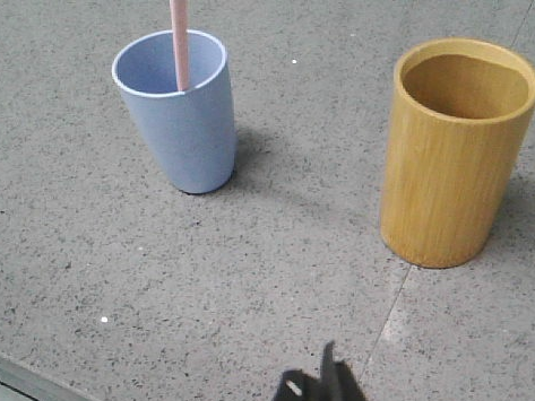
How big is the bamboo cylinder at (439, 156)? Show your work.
True size ≈ 14.9 cm
Edges: (403, 258), (482, 40)
Size in the image = sqrt((482 - 403)^2 + (258 - 40)^2) = 232 px
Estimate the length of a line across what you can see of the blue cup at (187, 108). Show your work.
True size ≈ 7.1 cm
Edges: (139, 131), (229, 89)
Size in the image = sqrt((229 - 139)^2 + (131 - 89)^2) = 99 px
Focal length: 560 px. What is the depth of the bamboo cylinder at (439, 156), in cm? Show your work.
Depth = focal length * true size / size in the image = 560 * 14.9 / 232 = 36.0 cm
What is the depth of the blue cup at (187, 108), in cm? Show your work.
Depth = focal length * true size / size in the image = 560 * 7.1 / 99 = 40.2 cm
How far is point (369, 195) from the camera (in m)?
0.444
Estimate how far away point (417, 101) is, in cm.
36.3
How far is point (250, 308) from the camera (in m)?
0.384
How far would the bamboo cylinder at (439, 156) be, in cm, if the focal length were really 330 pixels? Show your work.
Depth = focal length * true size / size in the image = 330 * 14.9 / 232 = 21.2 cm
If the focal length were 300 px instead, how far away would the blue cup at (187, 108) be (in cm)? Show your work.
Depth = focal length * true size / size in the image = 300 * 7.1 / 99 = 21.5 cm
